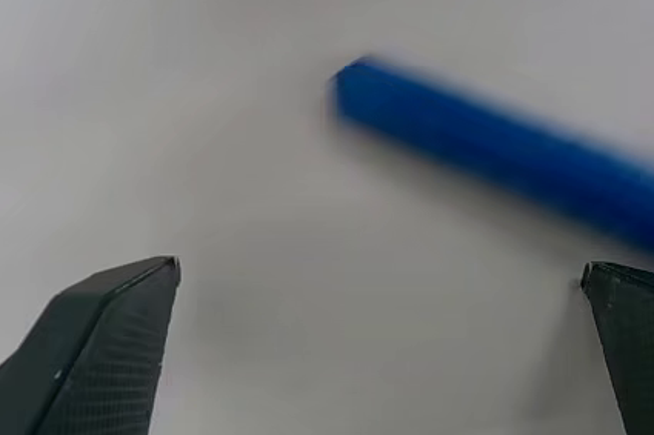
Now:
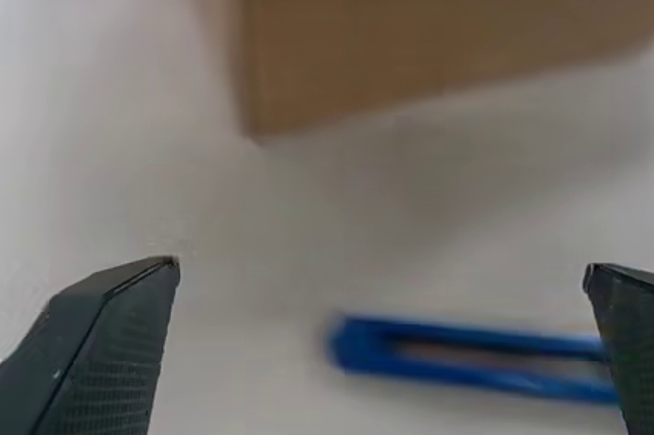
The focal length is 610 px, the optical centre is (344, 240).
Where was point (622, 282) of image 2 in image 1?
on the gripper
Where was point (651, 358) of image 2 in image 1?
on the gripper
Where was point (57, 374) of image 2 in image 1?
on the gripper
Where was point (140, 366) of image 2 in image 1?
on the gripper
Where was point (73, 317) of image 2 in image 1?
on the gripper
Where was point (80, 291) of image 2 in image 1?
on the gripper
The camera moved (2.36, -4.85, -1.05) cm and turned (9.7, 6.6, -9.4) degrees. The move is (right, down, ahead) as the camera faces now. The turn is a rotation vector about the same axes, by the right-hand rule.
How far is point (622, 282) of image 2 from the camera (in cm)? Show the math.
Same point in image 1: it moves with the camera, so can't triangulate
Depth ≈ 8.9 cm
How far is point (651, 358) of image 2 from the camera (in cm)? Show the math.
Same point in image 1: it moves with the camera, so can't triangulate
Depth ≈ 8.2 cm
